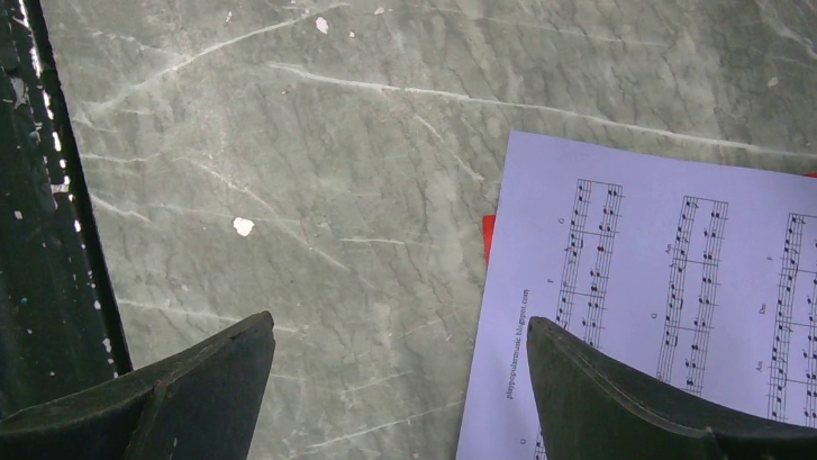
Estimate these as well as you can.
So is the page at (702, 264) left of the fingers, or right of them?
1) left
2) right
2) right
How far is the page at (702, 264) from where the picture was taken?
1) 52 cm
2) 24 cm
2) 24 cm
